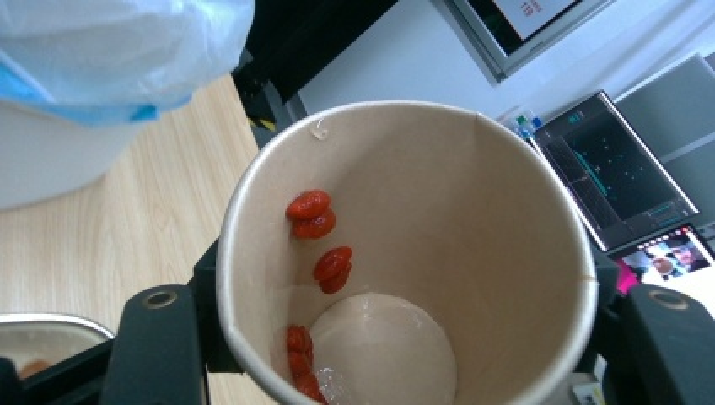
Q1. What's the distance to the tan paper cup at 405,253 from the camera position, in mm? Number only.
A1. 141

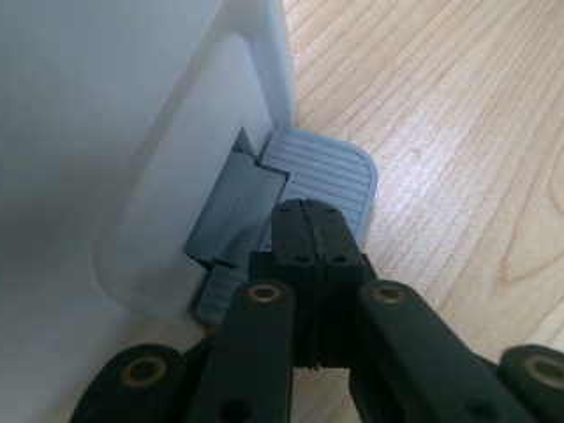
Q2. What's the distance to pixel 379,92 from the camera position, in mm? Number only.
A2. 146

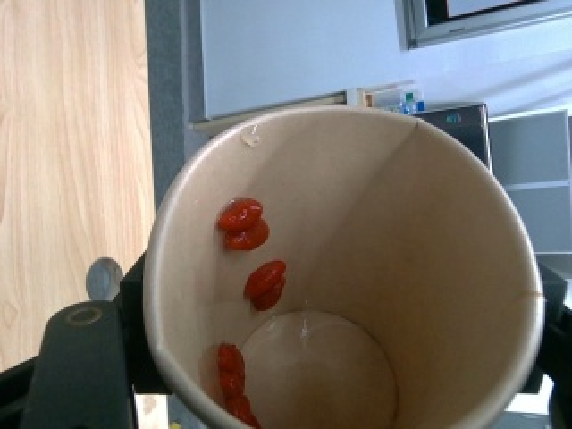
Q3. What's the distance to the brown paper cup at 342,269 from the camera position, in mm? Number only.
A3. 143

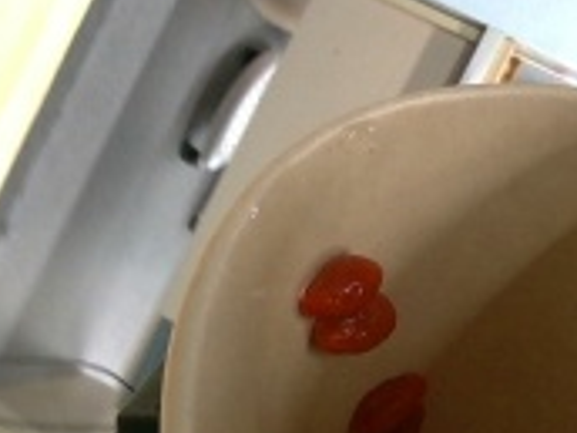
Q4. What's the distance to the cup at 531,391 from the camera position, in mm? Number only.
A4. 138

